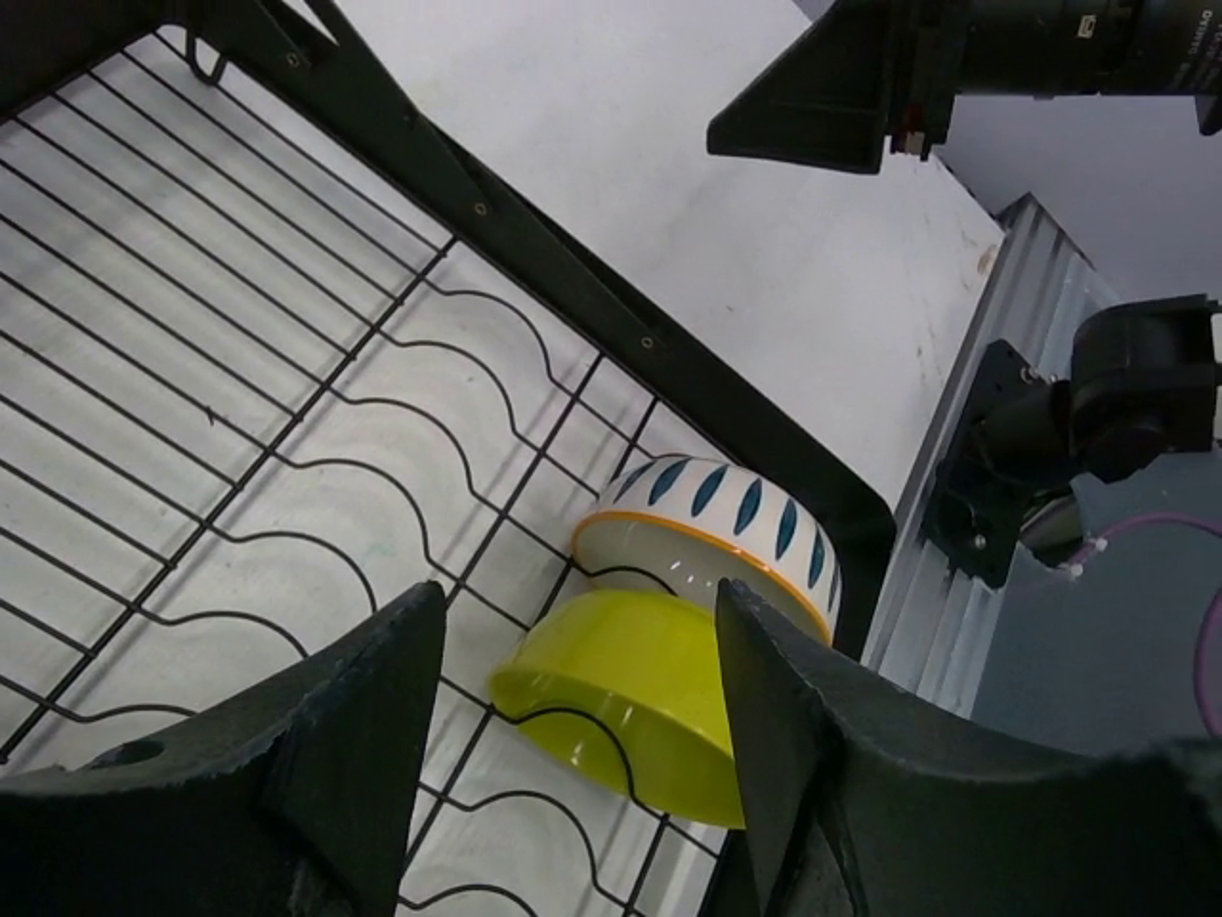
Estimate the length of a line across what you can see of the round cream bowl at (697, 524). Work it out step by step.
True span ≈ 9.6 cm
Edges: (593, 508), (838, 569)
Span in the image = √((838 − 593)² + (569 − 508)²) = 252 px
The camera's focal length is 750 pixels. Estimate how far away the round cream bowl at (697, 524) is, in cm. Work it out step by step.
Depth = focal length × true span ÷ span in the image = 750 × 9.6 ÷ 252 = 28.6 cm
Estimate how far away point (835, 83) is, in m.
0.299
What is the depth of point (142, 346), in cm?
29.0
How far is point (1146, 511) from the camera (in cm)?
61.8
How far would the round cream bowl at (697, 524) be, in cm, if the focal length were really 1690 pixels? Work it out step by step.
Depth = focal length × true span ÷ span in the image = 1690 × 9.6 ÷ 252 = 64.4 cm
